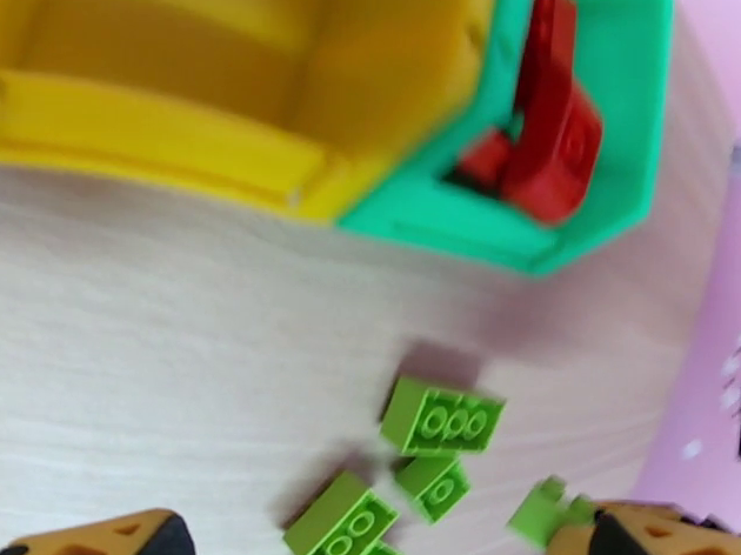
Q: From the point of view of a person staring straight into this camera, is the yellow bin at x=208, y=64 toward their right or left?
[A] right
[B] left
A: A
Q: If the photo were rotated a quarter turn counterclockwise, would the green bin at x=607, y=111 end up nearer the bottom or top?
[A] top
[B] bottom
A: A
